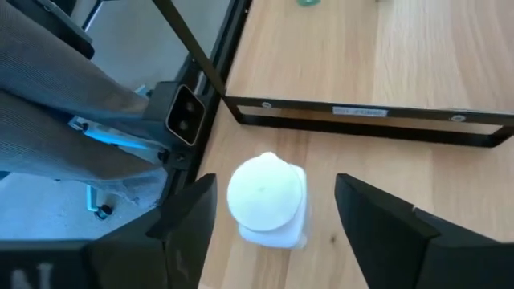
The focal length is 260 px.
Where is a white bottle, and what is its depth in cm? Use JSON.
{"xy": [267, 193], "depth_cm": 13.0}
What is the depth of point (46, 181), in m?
1.353
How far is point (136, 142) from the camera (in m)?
1.136
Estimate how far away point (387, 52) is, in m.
0.189
